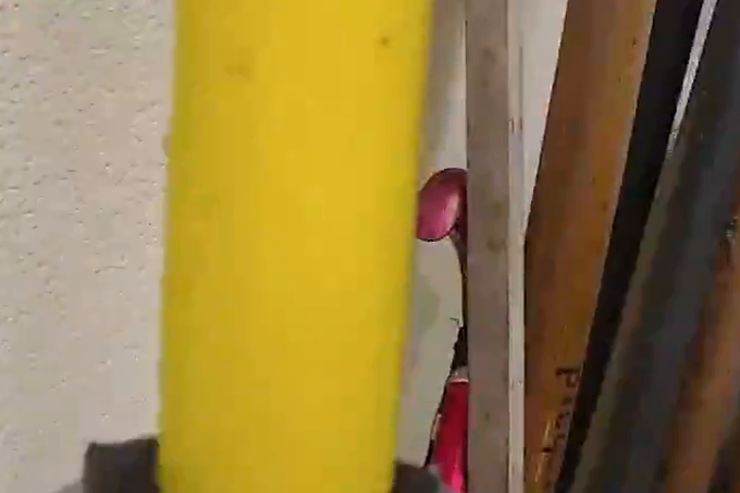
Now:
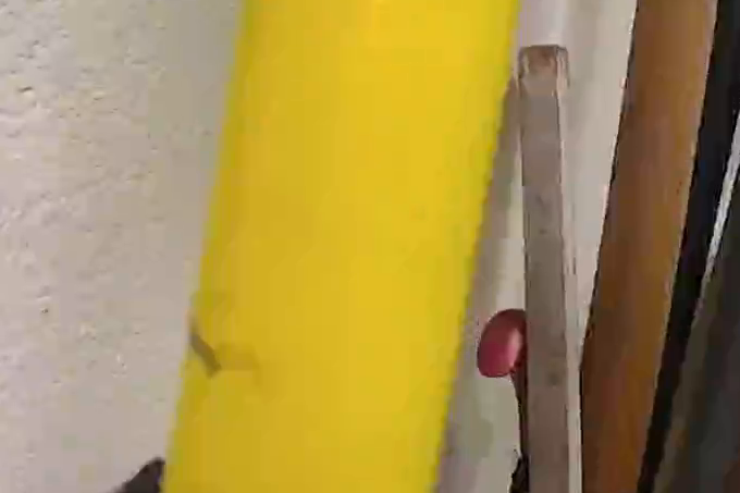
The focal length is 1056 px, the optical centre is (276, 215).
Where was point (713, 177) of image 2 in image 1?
[679, 34]
